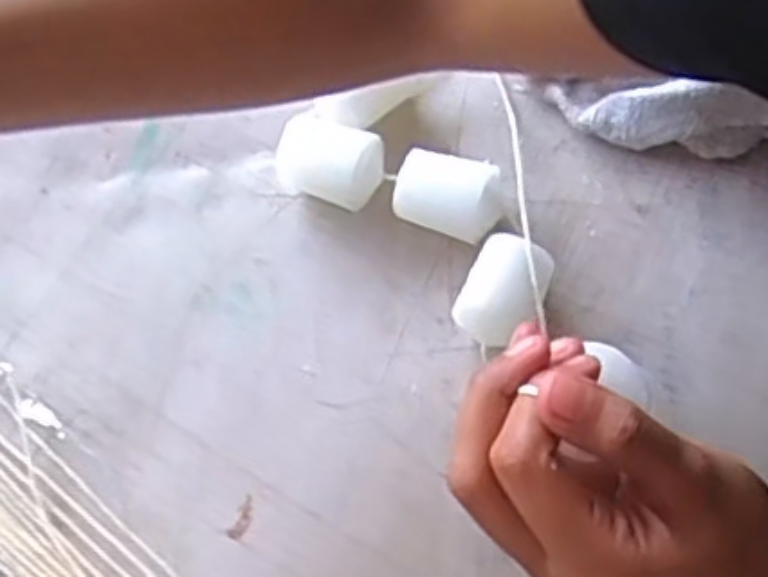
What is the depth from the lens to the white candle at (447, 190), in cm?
49.6
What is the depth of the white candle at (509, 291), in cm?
47.9
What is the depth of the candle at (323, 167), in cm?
50.4
